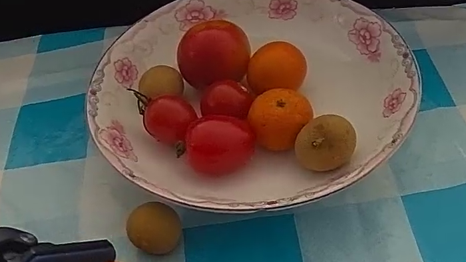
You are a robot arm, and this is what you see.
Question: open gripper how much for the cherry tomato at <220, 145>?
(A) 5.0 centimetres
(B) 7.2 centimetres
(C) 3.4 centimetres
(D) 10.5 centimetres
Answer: (C) 3.4 centimetres

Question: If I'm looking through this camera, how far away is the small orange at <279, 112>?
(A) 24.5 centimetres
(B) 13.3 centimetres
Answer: (A) 24.5 centimetres

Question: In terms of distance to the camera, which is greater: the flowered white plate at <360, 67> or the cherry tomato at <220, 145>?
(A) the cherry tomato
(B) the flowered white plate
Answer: (B) the flowered white plate

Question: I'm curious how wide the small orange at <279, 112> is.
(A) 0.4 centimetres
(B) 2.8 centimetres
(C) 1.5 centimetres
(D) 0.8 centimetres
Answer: (B) 2.8 centimetres

